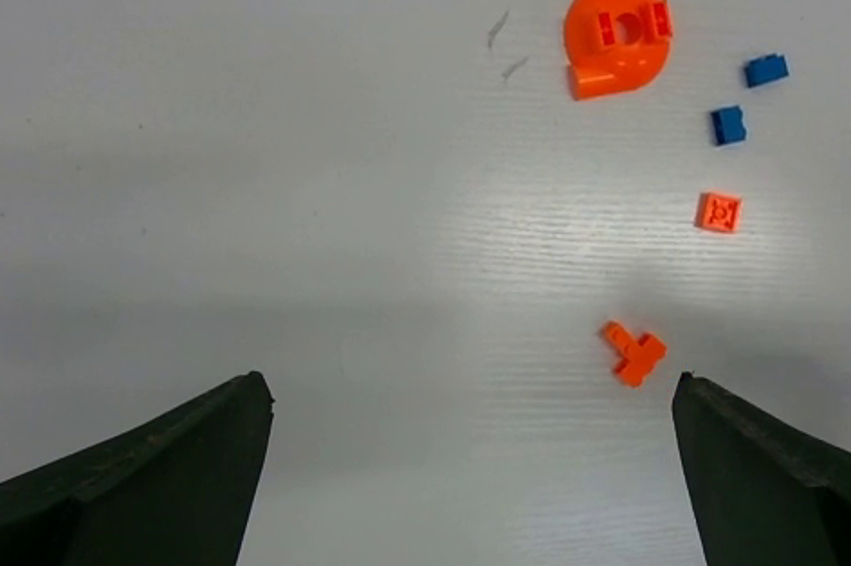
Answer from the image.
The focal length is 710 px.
the blue brick at [765, 69] side relative to gripper (left/right) - Right.
gripper lateral delta to the orange lego at [615, 31] - Right by 5.5 cm.
axial distance tip to the orange lego at [615, 31] - 18.9 cm.
